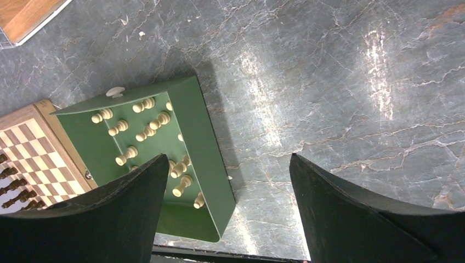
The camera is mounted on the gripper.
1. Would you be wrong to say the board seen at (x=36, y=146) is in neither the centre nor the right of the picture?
No
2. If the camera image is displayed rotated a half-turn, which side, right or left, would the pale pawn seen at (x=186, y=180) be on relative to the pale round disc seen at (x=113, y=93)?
Left
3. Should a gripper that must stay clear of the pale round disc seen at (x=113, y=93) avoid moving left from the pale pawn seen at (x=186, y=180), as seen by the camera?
Yes
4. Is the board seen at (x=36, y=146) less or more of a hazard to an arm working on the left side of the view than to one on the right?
More
